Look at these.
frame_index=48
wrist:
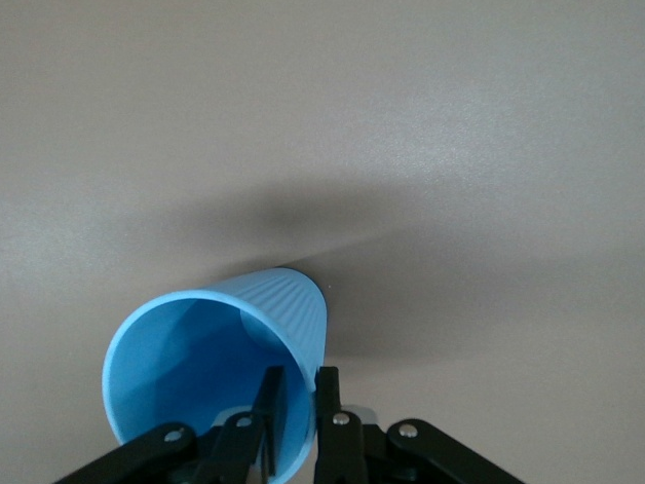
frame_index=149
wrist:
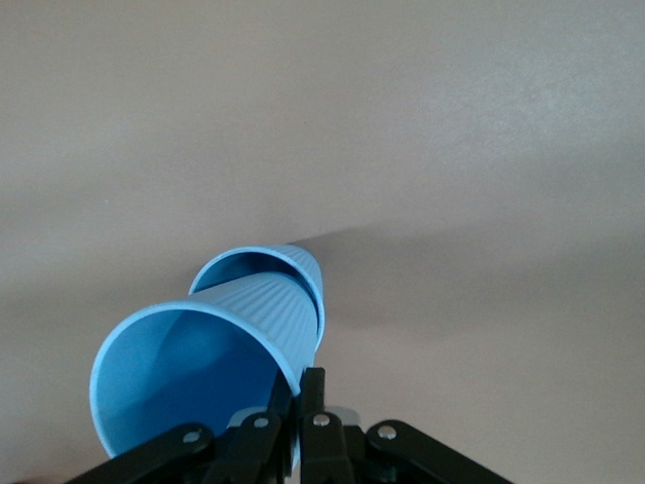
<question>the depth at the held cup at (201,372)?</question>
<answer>20.4 cm</answer>
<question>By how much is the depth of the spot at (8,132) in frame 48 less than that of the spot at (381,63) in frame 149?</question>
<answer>4.9 cm</answer>
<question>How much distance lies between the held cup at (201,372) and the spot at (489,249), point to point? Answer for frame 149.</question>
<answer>23.2 cm</answer>
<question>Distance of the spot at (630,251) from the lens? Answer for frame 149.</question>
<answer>30.2 cm</answer>
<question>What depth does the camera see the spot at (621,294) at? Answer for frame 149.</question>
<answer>30.7 cm</answer>
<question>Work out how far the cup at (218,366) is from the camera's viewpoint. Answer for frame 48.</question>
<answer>20.9 cm</answer>
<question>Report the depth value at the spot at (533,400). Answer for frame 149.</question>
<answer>32.9 cm</answer>
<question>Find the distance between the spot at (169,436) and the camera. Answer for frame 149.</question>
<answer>10.9 cm</answer>
